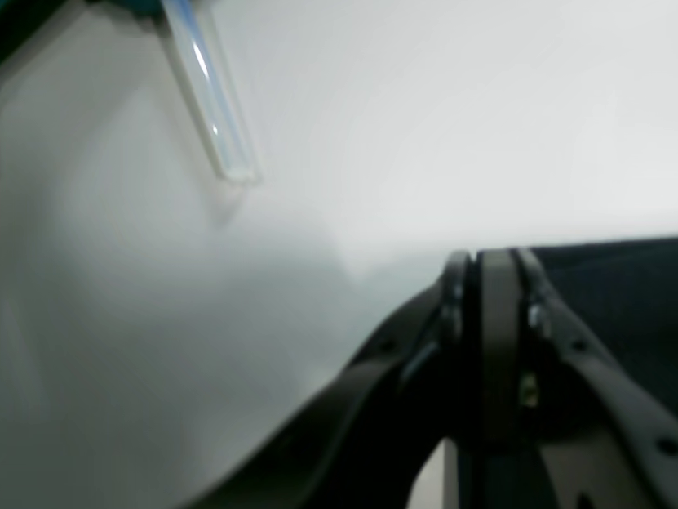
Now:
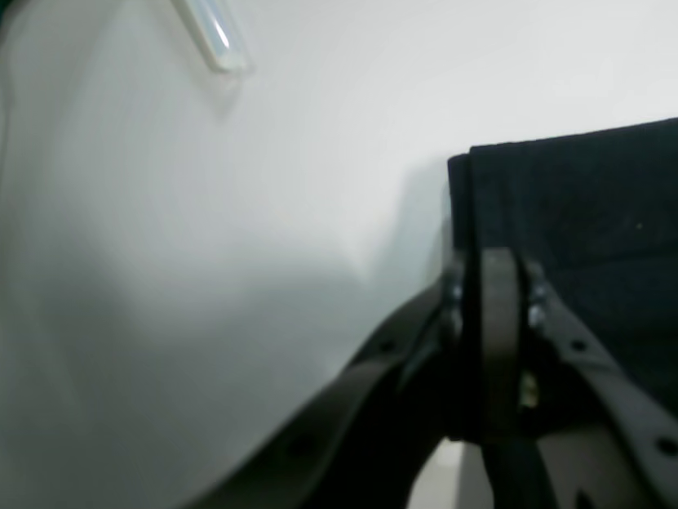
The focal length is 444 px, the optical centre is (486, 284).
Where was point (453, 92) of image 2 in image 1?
[461, 232]
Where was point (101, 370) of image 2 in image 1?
[48, 471]
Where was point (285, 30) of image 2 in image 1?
[299, 146]
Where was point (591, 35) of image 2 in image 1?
[599, 196]
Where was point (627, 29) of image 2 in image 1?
[634, 196]
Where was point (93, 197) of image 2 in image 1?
[69, 283]
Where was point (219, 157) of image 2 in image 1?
[212, 262]
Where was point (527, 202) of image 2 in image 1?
hidden
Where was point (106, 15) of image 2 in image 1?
[113, 99]
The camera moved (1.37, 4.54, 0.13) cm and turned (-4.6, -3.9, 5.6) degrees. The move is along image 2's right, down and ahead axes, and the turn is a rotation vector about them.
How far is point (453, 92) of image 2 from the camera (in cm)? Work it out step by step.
In image 1: (461, 232)
Lens distortion: small
Without the rotation = (461, 232) rotated by (4.6, 3.9, -5.6) degrees = (484, 197)
Disparity in y = 197 − 92 = 105 px
Pixels from centre = 197 − 284 = -87 px
Depth = (focal length × move down − pixels from centre × move ahead) / disparity = (444 × 4.54 − (-87) × 0.13) / 105 = (2015.76 − (-11.31)) / 105 = 2027.07 / 105 = 19.3 cm
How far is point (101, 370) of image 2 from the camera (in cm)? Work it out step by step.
In image 1: (48, 471)
Lens distortion: too large to triangulate
Depth by eye ≈ 22.2 cm
